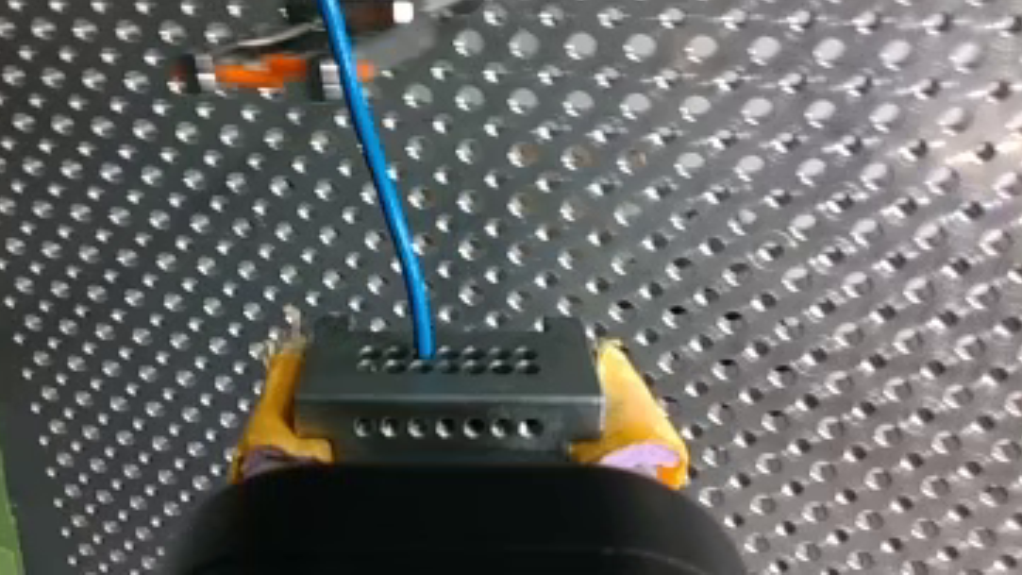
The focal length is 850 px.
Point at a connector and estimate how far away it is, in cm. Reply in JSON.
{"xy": [445, 386], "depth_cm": 11.4}
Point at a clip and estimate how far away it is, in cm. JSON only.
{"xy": [298, 55], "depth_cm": 15.9}
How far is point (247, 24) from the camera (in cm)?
32.7
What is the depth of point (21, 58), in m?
0.361
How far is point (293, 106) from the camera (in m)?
0.336
